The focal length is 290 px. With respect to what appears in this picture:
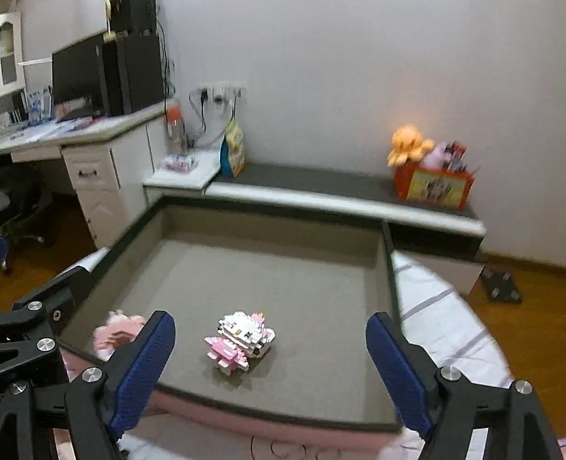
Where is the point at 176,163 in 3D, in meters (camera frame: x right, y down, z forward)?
(-0.474, -0.300, 1.213)

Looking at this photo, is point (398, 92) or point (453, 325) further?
point (398, 92)

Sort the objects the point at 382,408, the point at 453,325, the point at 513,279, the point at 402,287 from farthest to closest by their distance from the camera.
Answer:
the point at 513,279
the point at 402,287
the point at 453,325
the point at 382,408

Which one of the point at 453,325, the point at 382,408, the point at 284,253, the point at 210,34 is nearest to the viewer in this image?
the point at 382,408

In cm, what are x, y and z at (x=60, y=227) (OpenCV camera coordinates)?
(-151.4, -2.9, 155.8)

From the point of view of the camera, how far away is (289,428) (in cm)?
14.5

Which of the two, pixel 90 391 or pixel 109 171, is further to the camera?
pixel 109 171

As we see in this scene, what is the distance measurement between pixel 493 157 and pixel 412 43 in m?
0.66

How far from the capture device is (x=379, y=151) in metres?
1.25

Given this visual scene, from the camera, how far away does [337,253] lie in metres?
0.34

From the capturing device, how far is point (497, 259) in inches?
54.37

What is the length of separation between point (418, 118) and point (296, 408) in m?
1.28

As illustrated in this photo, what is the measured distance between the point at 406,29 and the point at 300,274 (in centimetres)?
119.3

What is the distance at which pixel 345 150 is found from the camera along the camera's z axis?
1287 mm

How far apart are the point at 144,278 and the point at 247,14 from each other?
4.029 feet

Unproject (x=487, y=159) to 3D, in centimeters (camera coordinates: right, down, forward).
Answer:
(100.2, -35.2, 113.0)

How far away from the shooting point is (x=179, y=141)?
4.253ft

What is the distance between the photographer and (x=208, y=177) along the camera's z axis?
1.16m

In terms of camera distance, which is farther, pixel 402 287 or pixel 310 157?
pixel 310 157

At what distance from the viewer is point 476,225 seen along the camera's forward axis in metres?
1.00

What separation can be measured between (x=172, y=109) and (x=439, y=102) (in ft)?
3.99

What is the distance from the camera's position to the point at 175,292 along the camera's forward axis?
28.1 centimetres

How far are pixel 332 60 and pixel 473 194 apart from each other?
0.94 metres
